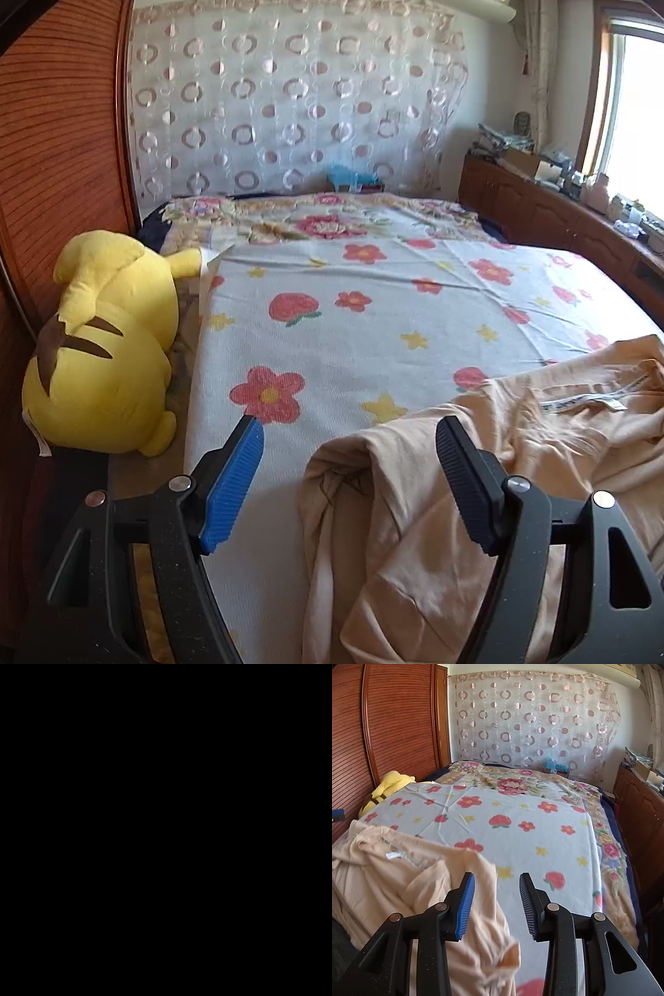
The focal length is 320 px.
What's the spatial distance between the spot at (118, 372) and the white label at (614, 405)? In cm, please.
53.4

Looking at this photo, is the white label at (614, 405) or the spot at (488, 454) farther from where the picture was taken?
white label at (614, 405)

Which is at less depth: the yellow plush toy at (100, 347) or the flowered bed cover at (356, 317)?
flowered bed cover

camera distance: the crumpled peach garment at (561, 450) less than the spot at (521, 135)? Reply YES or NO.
YES

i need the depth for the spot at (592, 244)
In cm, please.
109.6

